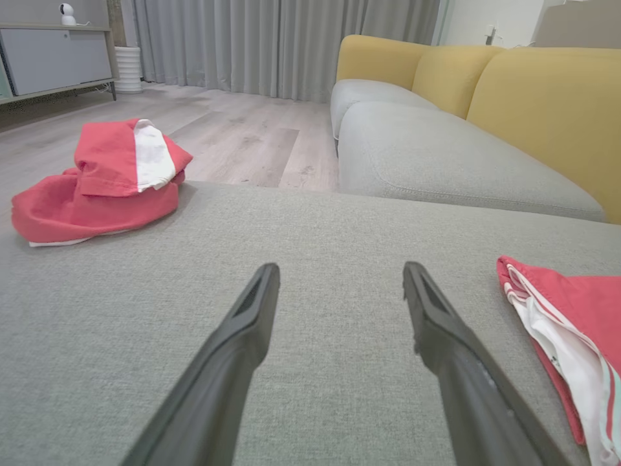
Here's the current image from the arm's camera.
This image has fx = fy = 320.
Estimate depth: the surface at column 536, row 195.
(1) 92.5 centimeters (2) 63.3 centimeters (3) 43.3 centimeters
(2)

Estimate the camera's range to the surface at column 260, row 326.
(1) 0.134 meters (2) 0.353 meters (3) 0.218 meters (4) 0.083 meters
(4)

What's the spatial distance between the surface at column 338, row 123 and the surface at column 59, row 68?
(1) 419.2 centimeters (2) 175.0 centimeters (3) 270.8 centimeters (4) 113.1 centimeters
(2)

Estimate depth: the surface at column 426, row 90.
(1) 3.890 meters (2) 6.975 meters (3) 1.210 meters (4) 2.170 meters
(4)

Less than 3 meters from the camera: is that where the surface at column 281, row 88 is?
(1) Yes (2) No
(2)

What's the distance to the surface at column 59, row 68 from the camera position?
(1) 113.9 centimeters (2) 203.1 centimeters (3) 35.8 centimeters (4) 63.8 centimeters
(2)

